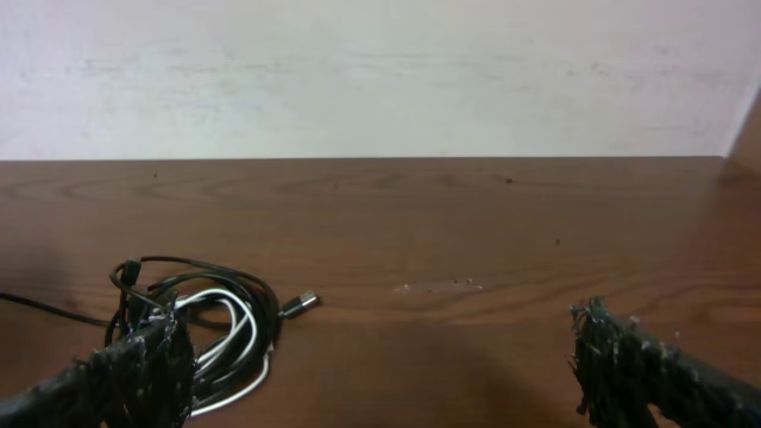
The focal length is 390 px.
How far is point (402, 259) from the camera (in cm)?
39.2
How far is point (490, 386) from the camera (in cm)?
26.8
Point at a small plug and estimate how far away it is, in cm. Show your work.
Location: (300, 303)
Opposite edges: (281, 316), (314, 295)
Size in pixels = sqrt((314 - 281)^2 + (316 - 295)^2) = 39 px
Real size: about 3.2 cm
Depth = focal length * real size / size in pixels = 390 * 3.2 / 39 = 32.0 cm
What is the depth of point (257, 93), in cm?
55.9
